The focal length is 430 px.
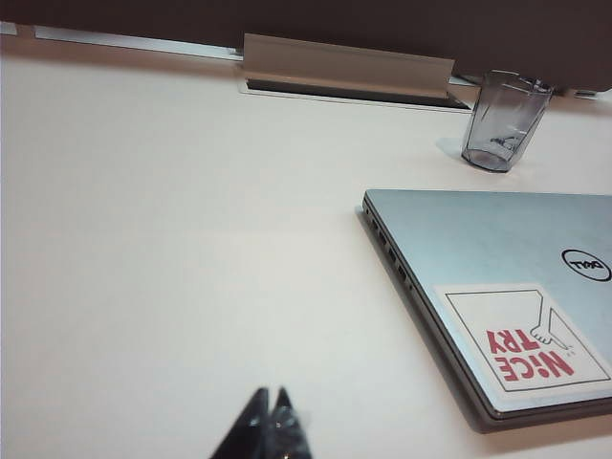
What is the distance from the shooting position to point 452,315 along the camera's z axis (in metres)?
0.290

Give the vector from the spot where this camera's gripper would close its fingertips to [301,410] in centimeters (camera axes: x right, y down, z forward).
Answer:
(0.2, 6.1, 14.5)

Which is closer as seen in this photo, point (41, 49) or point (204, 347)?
point (204, 347)

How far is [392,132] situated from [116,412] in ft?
1.596

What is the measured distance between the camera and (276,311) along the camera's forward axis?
0.972 feet

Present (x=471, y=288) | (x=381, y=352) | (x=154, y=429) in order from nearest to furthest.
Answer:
(x=154, y=429) < (x=381, y=352) < (x=471, y=288)

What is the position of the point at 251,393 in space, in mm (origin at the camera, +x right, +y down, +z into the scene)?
(-35, 91, 244)

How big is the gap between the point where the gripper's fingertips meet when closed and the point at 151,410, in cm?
16.2

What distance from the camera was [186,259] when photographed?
0.323 m

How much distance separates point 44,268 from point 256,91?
43.0 cm

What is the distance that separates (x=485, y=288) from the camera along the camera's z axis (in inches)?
12.54

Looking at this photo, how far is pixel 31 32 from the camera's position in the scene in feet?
2.200

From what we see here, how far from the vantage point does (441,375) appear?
10.81 inches

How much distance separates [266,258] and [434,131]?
39.4cm

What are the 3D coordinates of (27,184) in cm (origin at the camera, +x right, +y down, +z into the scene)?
(-24.2, -3.9, 36.8)

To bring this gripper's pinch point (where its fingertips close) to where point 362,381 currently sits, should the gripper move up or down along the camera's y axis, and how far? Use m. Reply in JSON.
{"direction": "down", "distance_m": 0.053}

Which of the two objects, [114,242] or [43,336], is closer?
[43,336]

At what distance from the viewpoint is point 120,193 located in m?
0.378

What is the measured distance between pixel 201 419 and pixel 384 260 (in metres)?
0.194

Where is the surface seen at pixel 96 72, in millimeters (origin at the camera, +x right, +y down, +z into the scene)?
(-301, -219, 602)

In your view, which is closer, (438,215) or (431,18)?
(438,215)

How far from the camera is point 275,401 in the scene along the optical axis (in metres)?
0.242

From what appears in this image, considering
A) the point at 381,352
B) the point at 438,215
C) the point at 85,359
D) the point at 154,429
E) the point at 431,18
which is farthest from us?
the point at 431,18

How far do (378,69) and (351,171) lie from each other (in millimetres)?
342

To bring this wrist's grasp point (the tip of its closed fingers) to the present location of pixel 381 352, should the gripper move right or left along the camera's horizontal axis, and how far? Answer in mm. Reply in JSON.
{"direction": "right", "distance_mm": 53}

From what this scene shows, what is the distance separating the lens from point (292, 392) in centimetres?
24.8

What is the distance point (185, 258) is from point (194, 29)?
1.692 ft
